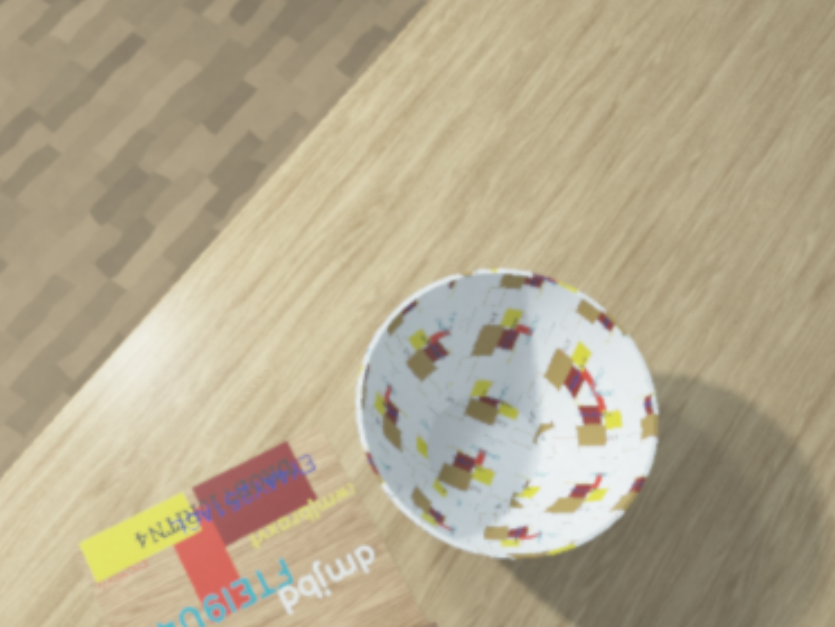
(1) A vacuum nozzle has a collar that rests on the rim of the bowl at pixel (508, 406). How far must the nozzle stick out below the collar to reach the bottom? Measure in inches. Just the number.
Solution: 5.1
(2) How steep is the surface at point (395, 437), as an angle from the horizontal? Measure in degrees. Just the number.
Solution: 57
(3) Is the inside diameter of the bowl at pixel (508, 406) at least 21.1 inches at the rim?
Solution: no
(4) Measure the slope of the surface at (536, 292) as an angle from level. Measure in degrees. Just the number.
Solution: 75
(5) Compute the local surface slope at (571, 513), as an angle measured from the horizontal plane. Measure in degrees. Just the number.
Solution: 61
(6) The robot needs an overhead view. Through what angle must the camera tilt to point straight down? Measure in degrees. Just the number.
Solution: 25
